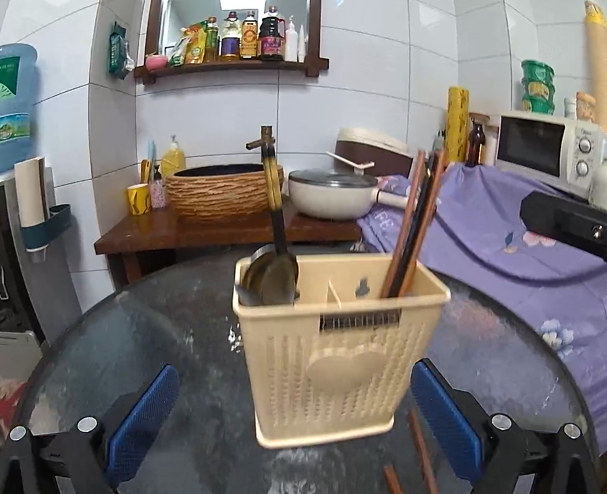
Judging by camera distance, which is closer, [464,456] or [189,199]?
[464,456]

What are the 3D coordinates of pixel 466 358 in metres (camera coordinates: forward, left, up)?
(0.327, -0.223, -0.144)

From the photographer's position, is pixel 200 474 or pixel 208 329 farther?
pixel 208 329

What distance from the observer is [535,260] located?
0.61m

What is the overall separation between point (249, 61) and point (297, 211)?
0.61 metres

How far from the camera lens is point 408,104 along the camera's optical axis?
46.13 inches

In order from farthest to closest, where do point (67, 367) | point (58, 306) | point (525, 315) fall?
point (58, 306)
point (525, 315)
point (67, 367)

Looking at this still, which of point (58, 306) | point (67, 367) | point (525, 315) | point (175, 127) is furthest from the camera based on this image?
point (175, 127)

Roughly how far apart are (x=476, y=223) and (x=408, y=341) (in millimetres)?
808

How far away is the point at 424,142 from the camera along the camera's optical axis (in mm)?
1253

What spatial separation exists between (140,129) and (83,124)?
40.7 centimetres

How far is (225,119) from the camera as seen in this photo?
1.07 metres

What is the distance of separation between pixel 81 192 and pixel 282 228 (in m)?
0.83

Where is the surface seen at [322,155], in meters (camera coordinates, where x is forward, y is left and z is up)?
(1.197, -0.081, 0.391)

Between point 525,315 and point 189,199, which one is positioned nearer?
point 525,315

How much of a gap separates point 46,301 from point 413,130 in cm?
158.0

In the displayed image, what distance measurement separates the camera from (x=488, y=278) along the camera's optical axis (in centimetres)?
67.5

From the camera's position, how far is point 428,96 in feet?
3.84

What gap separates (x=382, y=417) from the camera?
8.84 inches

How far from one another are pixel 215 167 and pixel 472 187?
0.96 m

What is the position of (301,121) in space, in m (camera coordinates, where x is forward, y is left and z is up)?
(1.127, 0.007, 0.522)

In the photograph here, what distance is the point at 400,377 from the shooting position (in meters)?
0.20

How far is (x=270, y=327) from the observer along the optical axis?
0.16 m
